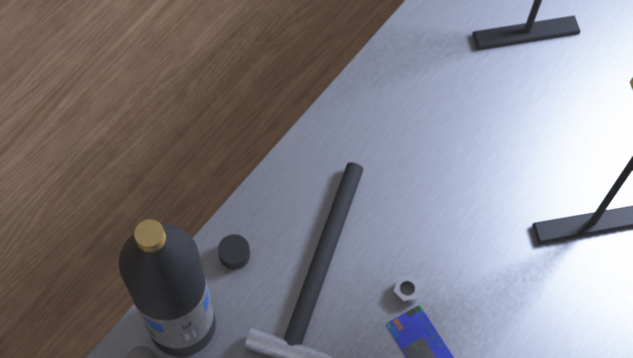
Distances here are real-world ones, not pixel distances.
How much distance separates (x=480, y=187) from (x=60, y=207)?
1.103 m

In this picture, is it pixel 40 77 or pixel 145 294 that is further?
pixel 40 77

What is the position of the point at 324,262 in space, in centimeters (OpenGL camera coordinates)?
(1.0, -11.0, -130.4)

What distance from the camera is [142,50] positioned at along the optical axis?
233.0 centimetres

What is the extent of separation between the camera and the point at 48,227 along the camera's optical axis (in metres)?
2.132

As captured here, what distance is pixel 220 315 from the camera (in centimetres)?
129.6

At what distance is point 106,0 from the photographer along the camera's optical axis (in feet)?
7.844

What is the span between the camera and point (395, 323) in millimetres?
1293

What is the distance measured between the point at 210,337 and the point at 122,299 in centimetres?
83.6

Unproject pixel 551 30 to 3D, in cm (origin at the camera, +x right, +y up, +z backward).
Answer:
(35.3, 22.4, -148.3)

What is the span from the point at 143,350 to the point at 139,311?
0.366 ft

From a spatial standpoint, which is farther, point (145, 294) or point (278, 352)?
point (278, 352)

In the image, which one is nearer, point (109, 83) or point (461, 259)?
point (461, 259)

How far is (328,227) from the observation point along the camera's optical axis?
1.325 meters

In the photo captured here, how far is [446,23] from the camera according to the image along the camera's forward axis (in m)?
1.500

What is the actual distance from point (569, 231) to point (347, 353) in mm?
347

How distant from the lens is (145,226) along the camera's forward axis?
1013 millimetres
